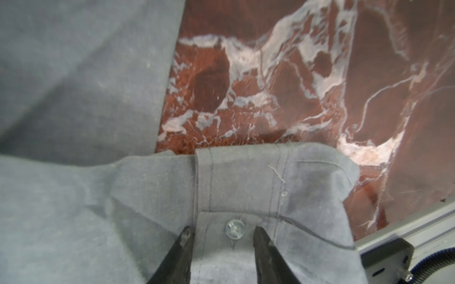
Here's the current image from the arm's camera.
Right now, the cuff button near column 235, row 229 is 10 mm from the gripper tips.
